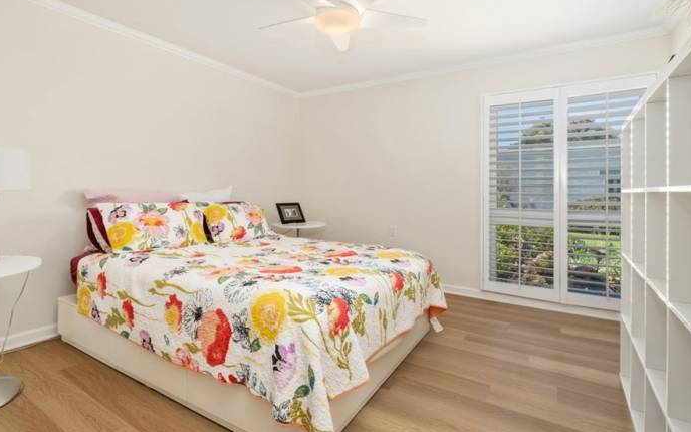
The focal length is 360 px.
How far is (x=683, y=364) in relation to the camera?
119 cm

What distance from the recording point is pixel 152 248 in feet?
8.17

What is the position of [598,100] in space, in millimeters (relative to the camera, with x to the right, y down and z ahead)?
(2181, -1002, 3223)

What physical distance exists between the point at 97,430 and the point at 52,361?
0.95m

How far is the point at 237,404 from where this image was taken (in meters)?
1.60

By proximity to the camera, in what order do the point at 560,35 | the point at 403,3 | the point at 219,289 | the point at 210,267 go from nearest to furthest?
the point at 219,289, the point at 210,267, the point at 403,3, the point at 560,35

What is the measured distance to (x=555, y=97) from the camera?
3.37 metres

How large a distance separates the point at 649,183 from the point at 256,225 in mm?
2713

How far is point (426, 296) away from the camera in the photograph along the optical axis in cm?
258

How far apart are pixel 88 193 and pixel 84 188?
0.08 m

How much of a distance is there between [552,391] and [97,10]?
155 inches

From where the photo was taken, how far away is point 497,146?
3638 mm

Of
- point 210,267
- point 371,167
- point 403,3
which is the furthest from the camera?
point 371,167

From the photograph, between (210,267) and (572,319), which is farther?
(572,319)

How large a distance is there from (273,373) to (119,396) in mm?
1068

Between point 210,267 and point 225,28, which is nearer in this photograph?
point 210,267

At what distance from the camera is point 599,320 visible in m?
3.23

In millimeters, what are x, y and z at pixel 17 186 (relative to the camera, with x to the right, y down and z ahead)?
(-1715, -154, 1780)

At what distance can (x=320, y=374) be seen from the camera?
1.38 m

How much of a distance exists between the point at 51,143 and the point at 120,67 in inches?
32.6

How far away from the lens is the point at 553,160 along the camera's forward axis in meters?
3.39

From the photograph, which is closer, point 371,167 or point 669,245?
point 669,245

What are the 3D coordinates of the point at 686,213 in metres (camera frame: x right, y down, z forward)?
(1.06, -0.01, 1.19)
